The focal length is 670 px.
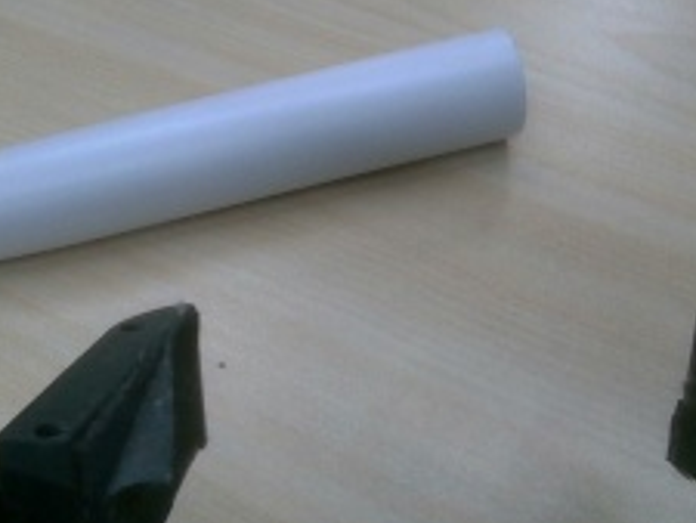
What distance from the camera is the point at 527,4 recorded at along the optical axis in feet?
0.681

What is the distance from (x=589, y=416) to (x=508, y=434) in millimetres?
17

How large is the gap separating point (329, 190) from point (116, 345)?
0.096m

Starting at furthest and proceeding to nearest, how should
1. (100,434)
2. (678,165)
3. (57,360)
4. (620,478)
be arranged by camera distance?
1. (678,165)
2. (57,360)
3. (620,478)
4. (100,434)

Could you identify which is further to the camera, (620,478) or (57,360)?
(57,360)

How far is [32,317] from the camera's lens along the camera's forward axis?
0.511 ft

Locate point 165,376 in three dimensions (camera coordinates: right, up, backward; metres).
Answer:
(-0.023, -0.014, -0.084)

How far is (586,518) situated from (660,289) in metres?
0.056

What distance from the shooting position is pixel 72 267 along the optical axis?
0.163 m

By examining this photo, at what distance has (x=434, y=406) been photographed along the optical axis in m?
0.138

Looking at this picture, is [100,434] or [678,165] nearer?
[100,434]

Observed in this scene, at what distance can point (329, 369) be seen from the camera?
0.471 feet

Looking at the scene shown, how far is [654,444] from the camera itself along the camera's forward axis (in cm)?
13.0

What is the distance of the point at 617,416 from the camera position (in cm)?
13.4

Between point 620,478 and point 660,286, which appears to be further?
point 660,286

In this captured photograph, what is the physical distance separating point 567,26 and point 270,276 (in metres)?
0.120

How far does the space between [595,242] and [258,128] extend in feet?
0.272

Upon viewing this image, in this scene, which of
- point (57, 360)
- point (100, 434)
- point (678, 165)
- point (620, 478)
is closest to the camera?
point (100, 434)

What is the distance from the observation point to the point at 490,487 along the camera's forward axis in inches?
5.02

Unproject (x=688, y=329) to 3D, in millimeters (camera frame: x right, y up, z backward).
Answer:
(75, -15, -143)

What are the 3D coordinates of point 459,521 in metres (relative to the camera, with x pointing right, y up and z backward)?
(0.021, -0.049, -0.124)

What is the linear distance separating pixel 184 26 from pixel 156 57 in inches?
0.60

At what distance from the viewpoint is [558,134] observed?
177 millimetres
